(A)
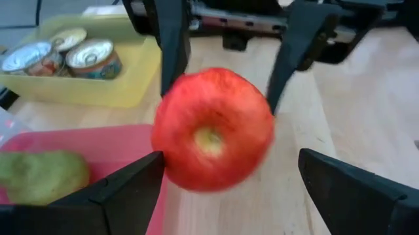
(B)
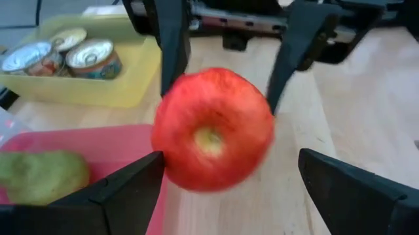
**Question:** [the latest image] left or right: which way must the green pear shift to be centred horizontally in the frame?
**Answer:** right

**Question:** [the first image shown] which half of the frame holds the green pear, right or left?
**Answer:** left

